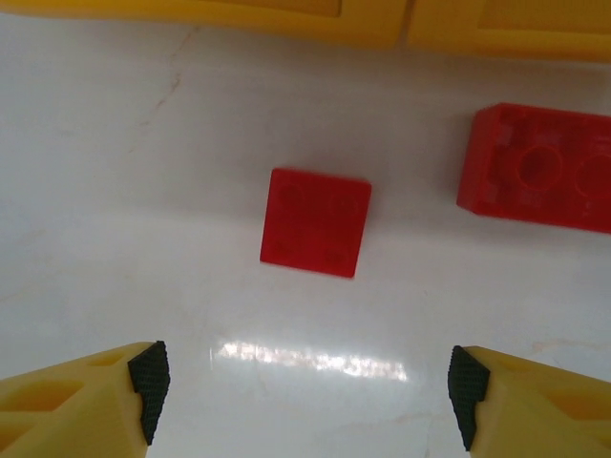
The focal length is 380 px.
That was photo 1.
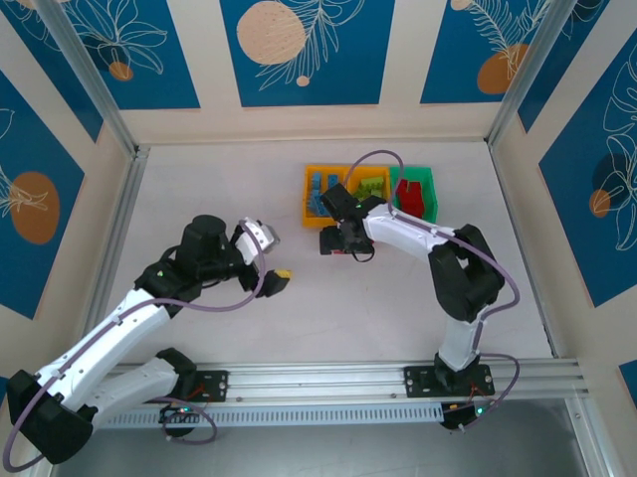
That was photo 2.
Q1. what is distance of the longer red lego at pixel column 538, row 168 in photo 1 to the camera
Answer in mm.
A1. 106 mm from the camera.

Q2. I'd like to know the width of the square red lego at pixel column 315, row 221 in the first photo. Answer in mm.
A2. The square red lego at pixel column 315, row 221 in the first photo: about 31 mm.

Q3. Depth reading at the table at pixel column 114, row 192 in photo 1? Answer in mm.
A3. That's 144 mm.

